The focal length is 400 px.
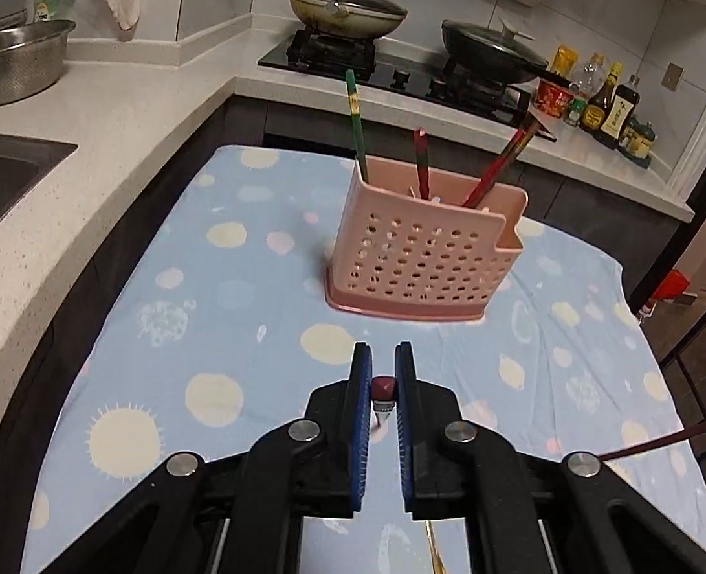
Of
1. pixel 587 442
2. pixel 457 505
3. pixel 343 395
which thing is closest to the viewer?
pixel 457 505

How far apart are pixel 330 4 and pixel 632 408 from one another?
96.2cm

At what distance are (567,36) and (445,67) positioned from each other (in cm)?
52.6

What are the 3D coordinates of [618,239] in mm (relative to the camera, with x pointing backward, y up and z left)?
(-968, 123, -770)

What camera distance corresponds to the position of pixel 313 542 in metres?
0.242

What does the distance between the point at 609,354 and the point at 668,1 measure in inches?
58.45

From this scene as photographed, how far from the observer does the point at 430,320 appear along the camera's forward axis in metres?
0.425

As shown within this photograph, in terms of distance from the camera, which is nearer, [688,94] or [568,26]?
[688,94]

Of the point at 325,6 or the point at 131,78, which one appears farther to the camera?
the point at 325,6

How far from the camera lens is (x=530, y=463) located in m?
0.070

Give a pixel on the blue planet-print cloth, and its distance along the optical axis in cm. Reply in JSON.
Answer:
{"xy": [227, 322], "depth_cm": 36.1}

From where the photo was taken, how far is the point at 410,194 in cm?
38.2

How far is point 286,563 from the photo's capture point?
48 mm

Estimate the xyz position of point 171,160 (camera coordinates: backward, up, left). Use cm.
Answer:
(-51.4, 17.6, 26.6)

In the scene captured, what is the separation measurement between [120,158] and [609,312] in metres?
0.710

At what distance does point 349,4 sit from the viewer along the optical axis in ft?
2.467

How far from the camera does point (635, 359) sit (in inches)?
17.72

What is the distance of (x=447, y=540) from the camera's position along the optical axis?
0.258m
